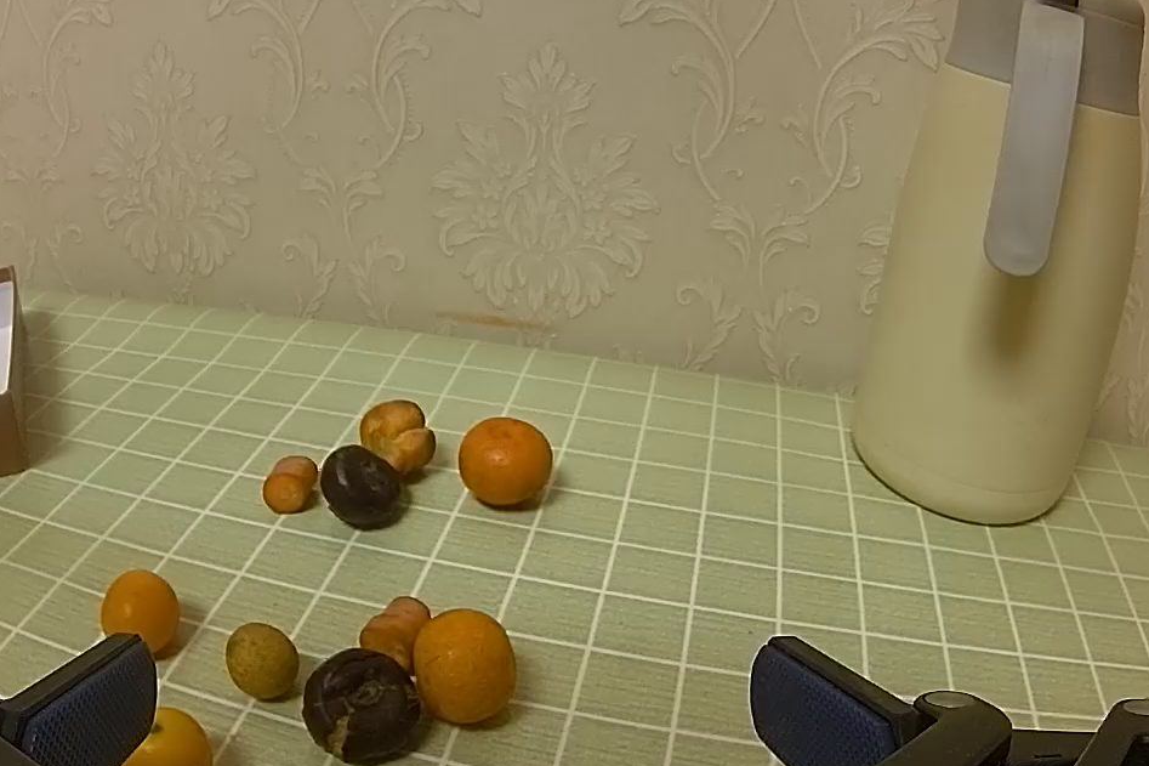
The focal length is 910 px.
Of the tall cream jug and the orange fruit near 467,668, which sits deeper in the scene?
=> tall cream jug
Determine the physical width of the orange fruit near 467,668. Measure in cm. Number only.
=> 3
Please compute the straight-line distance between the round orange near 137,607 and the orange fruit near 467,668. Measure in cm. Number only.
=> 13
